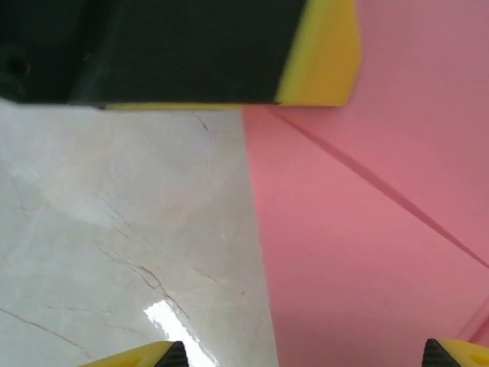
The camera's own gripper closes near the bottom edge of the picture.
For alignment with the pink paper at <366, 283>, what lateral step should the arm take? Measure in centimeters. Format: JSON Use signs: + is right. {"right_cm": 1.8}
